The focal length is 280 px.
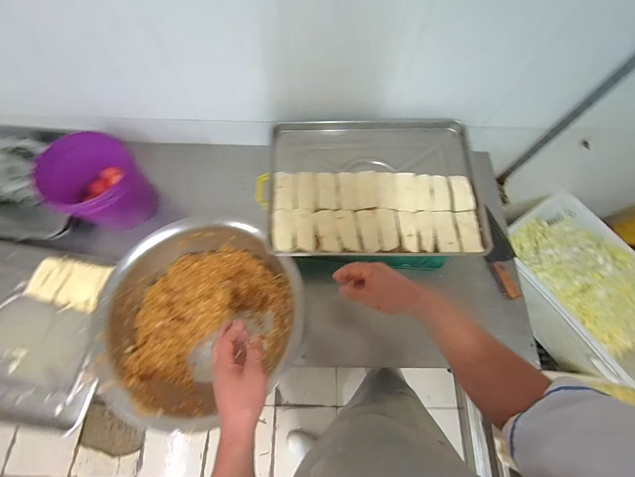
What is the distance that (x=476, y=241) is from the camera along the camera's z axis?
70.3cm

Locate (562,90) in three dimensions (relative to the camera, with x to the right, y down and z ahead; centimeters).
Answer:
(68.3, -41.2, 77.0)

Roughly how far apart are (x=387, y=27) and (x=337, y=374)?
136.6cm

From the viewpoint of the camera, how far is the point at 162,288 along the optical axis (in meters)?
0.71

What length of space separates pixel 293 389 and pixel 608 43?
5.207 feet

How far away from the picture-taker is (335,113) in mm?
844

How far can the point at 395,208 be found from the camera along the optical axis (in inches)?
28.95

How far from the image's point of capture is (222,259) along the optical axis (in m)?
0.76

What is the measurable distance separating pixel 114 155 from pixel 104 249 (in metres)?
0.28

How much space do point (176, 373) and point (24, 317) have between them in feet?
1.50

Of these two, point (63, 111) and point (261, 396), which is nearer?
point (261, 396)

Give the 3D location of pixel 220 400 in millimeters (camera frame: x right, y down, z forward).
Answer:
(-137, 229, 391)

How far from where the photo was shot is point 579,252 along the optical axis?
3.800 ft

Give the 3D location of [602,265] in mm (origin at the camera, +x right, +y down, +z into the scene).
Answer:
(1132, 105, 1097)

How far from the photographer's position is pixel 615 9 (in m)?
0.60

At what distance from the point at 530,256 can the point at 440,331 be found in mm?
1131

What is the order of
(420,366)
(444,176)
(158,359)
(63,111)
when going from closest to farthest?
(158,359) → (444,176) → (420,366) → (63,111)

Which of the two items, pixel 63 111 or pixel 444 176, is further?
pixel 63 111

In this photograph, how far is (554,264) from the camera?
1197mm

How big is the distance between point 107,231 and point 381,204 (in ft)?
2.69

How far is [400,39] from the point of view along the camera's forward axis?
26.41 inches

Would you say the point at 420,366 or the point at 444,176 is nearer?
the point at 444,176

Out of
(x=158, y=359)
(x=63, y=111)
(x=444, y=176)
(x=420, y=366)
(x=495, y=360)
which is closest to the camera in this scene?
(x=495, y=360)
